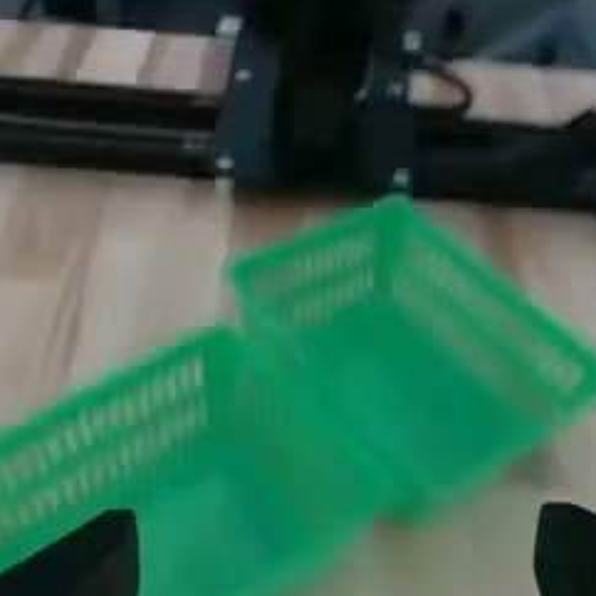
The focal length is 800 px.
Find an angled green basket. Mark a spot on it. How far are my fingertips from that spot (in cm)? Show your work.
Where the fingertips would meet: at (336, 543), depth ≈ 11.0 cm
Angled green basket: at (456, 374), depth ≈ 43.1 cm
Ahead = object depth − fingertip depth = 43.1 − 11.0 = 32.1 cm
Right of the fingertips ≈ 9.4 cm
Down from the fingertips ≈ -3.5 cm
Distance = √(ahead² + right² + down²) = √(32.1² + 9.4² + (-3.5)²) = 33.6 cm
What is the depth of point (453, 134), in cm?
56.9
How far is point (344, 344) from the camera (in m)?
0.44
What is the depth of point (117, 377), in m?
0.33
